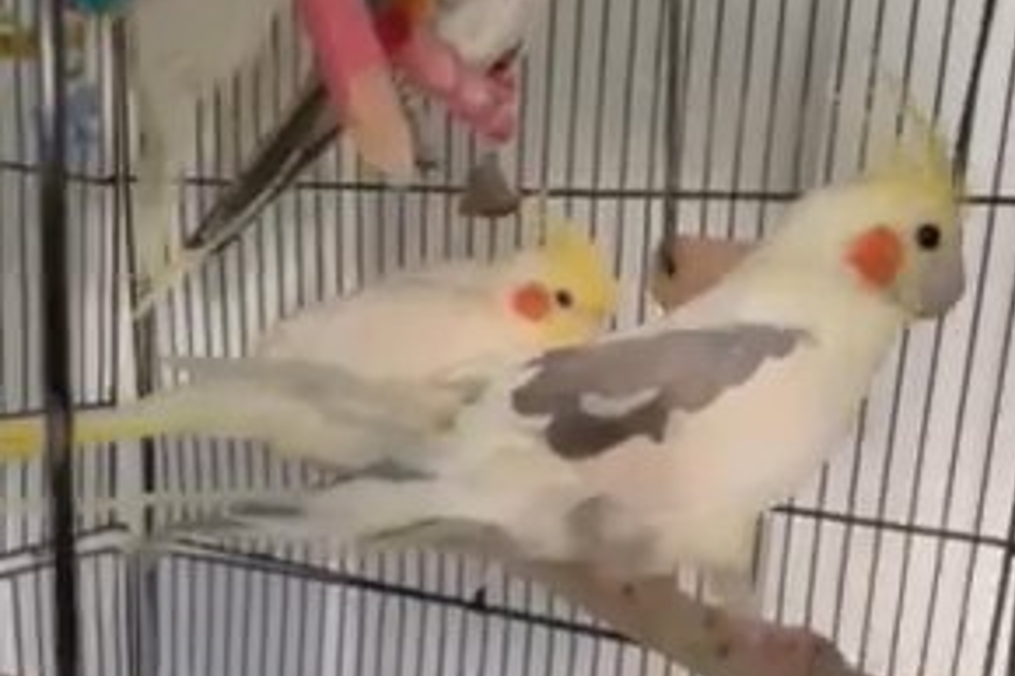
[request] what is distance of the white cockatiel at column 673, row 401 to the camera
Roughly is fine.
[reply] Approximately 70 centimeters.
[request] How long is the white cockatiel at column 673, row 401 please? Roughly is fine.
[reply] Roughly 28 centimeters at its longest.
